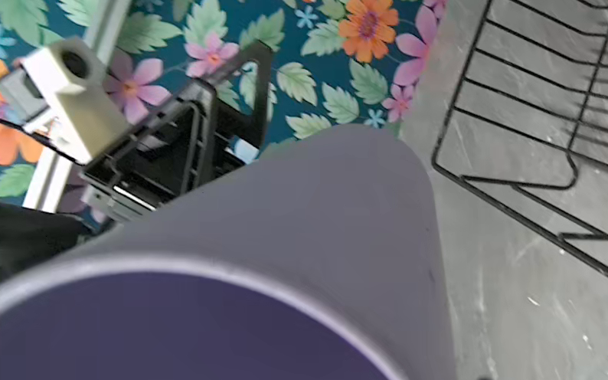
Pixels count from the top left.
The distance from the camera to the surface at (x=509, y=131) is 0.518m.
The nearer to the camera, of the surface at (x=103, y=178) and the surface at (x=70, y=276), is the surface at (x=70, y=276).
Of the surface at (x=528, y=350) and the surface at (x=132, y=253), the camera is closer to the surface at (x=132, y=253).
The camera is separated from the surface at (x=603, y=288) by 0.379m.
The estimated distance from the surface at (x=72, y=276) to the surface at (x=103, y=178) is 0.266m.
